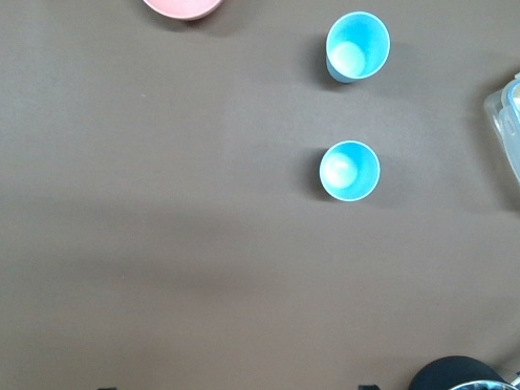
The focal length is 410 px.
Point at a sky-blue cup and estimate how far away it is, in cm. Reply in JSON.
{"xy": [359, 38], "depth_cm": 54.8}
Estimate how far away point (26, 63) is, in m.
0.58
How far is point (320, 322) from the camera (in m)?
0.64
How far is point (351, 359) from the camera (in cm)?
65.2
